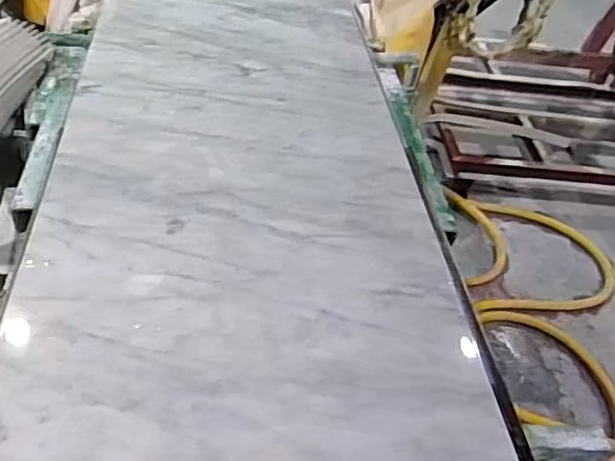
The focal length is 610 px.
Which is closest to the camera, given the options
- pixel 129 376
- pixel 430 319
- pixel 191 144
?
pixel 129 376

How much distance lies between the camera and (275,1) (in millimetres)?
1465

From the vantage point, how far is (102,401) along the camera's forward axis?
655mm

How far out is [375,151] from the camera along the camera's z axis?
1.079 m

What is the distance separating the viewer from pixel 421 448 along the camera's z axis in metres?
0.689

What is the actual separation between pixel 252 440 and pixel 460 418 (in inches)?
9.56

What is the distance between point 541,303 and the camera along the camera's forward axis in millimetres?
1998

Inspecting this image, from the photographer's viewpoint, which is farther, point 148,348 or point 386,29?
point 386,29

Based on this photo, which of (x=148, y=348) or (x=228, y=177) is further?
(x=228, y=177)

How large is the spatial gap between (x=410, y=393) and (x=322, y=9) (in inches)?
41.01

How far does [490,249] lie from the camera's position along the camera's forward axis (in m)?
2.174

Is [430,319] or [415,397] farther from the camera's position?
[430,319]

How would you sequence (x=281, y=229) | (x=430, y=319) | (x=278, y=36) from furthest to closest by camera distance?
(x=278, y=36)
(x=281, y=229)
(x=430, y=319)

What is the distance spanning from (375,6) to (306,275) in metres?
0.980

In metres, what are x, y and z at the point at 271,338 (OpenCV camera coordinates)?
(-0.046, 0.135, 0.758)

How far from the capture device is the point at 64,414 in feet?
2.079

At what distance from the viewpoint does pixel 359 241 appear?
0.895m

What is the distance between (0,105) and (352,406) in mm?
904

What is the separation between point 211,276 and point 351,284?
0.621 feet

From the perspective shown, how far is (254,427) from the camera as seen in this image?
665mm

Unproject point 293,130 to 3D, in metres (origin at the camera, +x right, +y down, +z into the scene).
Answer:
(-0.027, -0.179, 1.094)

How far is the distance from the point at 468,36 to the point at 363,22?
9.85 inches

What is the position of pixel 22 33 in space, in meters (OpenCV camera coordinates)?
(-0.604, -0.418, 1.236)
